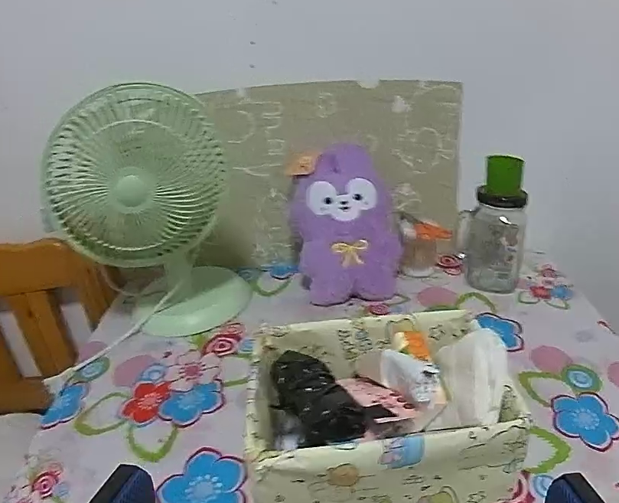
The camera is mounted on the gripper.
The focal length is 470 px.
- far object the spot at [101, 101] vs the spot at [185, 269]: spot at [185, 269]
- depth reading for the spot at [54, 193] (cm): 47
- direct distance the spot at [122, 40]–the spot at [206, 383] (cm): 51
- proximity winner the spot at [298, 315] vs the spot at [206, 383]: spot at [206, 383]
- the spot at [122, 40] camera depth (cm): 61
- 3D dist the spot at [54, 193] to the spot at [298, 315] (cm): 34
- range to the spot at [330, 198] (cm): 63
